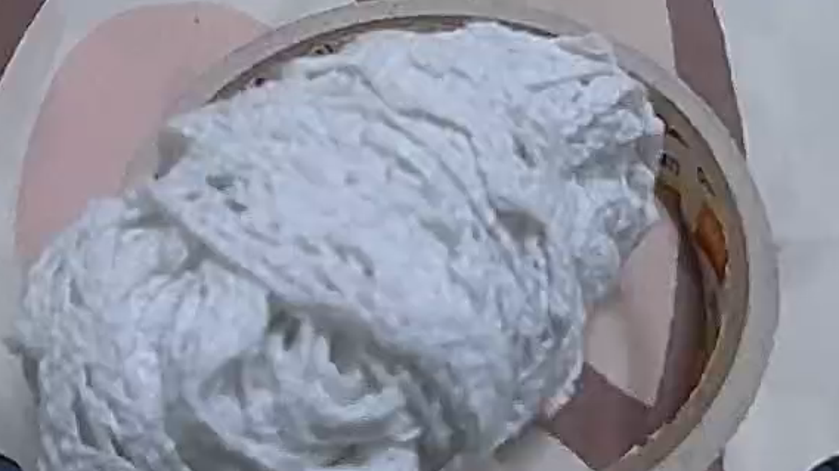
**Question:** Test: the white cloth located at (x=356, y=275) width greater than 0.79 in? Return a boolean.
**Answer:** true

**Question:** How far away does the white cloth located at (x=356, y=275) sit from the point where this was shot? Answer in a sentence.
**Answer:** The depth is 2.8 in.

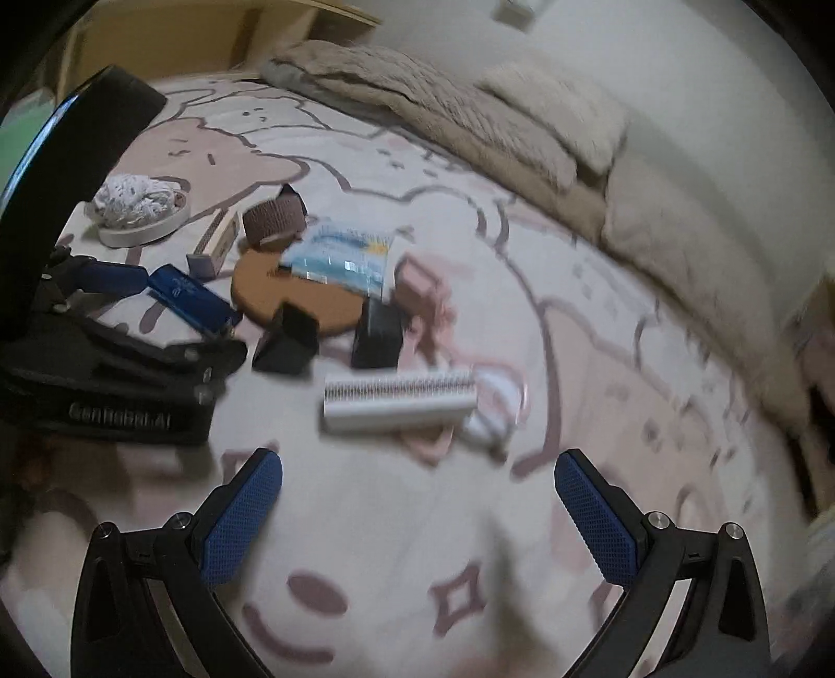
**Question:** How far away does the white comb box located at (x=375, y=401) sit from the point where this was shot? Answer in a sentence.
**Answer:** The depth is 5.1 in.

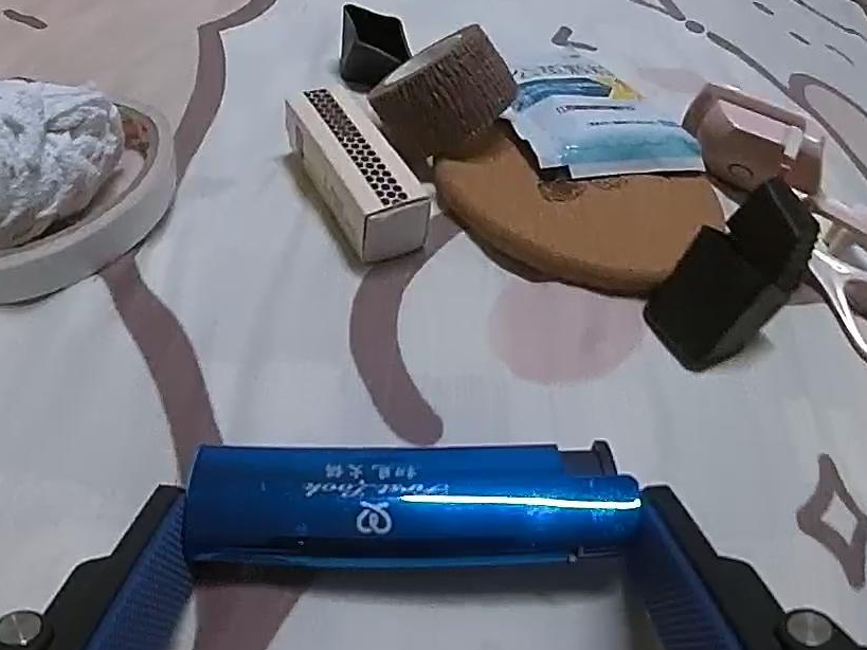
**Question:** How far away does the shiny blue tube sit from the point where this was shot? Answer in a sentence.
**Answer:** The depth is 4.2 in.

